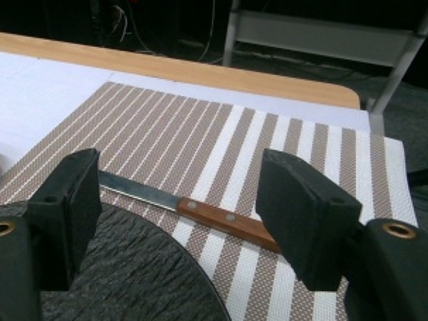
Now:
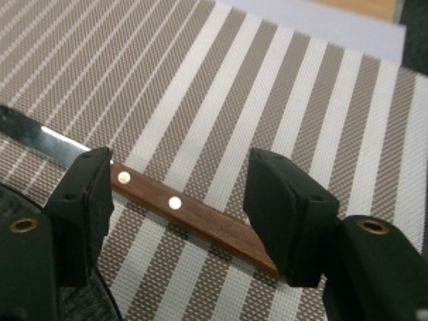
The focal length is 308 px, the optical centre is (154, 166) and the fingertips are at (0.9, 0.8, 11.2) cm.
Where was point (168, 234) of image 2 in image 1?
[227, 242]
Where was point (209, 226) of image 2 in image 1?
[257, 231]
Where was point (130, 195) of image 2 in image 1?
[197, 216]
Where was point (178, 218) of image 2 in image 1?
[234, 227]
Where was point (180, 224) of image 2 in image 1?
[235, 232]
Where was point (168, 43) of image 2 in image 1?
[205, 129]
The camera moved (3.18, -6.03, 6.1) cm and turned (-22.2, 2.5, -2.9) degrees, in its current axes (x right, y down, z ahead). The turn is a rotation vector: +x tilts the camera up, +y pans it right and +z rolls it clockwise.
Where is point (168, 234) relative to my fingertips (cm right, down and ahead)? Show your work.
In image 1: (227, 242)
Lens distortion: small
With the camera's turn undone = (227, 242) rotated by (22.2, -2.5, 2.9) degrees = (211, 124)
Parallax in y = 124 − 234 = -110 px
Pixels from centre = 124 − 166 = -42 px
Depth = (focal length × move down − pixels from centre × move ahead) ÷ parallax = (308 × (-6.03) − (-42) × 6.1) ÷ (-110) = (-1857.24 − (-256.2)) ÷ (-110) = -1601.04 ÷ (-110) = 14.6 cm
Right of the camera = (x − centre x) × depth ÷ focal length = (168 − 154) × 14.6 ÷ 308 = 0.7 cm
Down from the camera = (y − centre y) × depth ÷ focal length = (234 − 166) × 14.6 ÷ 308 = 3.2 cm
Offset = (right, down, depth) − fingertips = (0.7, 3.2, 14.6) − (0.9, 0.8, 11.2) = (-0.2, 2.4, 3.4) cm
If I closed now, would that point be between the fingertips? no
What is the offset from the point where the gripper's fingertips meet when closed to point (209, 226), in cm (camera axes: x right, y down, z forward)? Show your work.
In image 1: (257, 231)
Lens distortion: small
With the camera's turn undone = (257, 231) rotated by (22.2, -2.5, 2.9) degrees = (241, 115)
Parallax in y = 115 − 226 = -111 px
Pixels from centre = 115 − 166 = -51 px
Depth = (focal length × move down − pixels from centre × move ahead) ÷ parallax = (308 × (-6.03) − (-51) × 6.1) ÷ (-111) = (-1857.24 − (-311.1)) ÷ (-111) = -1546.14 ÷ (-111) = 13.9 cm
Right of the camera = (x − centre x) × depth ÷ focal length = (209 − 154) × 13.9 ÷ 308 = 2.5 cm
Down from the camera = (y − centre y) × depth ÷ focal length = (226 − 166) × 13.9 ÷ 308 = 2.7 cm
Offset = (right, down, depth) − fingertips = (2.5, 2.7, 13.9) − (0.9, 0.8, 11.2) = (1.6, 1.9, 2.7) cm
If I closed now, would that point be between the fingertips? no
